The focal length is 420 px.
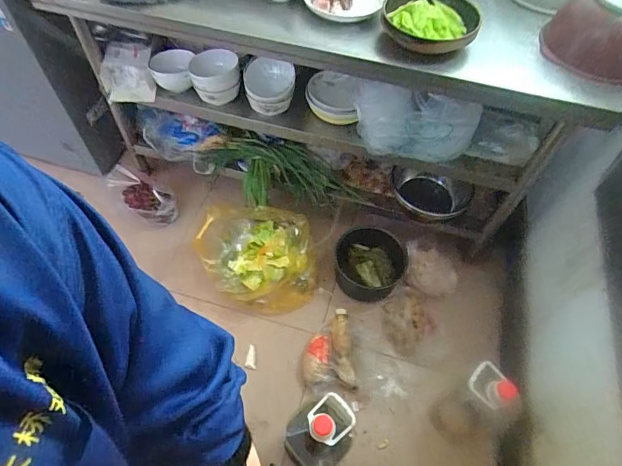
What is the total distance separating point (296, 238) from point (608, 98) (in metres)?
0.875

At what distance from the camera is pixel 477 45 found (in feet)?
3.591

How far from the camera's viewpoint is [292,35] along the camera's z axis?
1075mm

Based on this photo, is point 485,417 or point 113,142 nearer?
point 485,417

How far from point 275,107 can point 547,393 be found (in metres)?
1.130

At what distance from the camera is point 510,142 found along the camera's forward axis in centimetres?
121.4

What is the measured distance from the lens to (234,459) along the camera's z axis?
40.7 centimetres

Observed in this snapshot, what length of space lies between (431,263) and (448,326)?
0.748 ft

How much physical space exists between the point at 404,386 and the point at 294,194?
0.765 metres

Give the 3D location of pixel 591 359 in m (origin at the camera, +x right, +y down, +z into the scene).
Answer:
(0.683, 0.308, 1.022)

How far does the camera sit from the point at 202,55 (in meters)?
1.180

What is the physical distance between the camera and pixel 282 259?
135.3cm

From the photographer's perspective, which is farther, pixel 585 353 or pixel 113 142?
pixel 113 142

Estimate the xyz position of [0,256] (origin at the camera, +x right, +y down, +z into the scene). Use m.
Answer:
(-0.146, 0.011, 0.198)

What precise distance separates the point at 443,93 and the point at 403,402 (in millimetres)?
944

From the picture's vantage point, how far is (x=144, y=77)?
4.536ft

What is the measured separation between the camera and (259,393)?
135.6 cm

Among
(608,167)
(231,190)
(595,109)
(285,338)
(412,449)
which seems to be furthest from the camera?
(231,190)

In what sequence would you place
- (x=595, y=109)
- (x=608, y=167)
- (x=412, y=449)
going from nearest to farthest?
1. (x=595, y=109)
2. (x=608, y=167)
3. (x=412, y=449)

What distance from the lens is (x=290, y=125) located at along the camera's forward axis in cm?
138.1

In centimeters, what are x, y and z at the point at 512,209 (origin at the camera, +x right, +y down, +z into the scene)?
(66.4, -7.9, 138.3)

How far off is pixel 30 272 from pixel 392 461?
1275mm

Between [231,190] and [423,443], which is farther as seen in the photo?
[231,190]
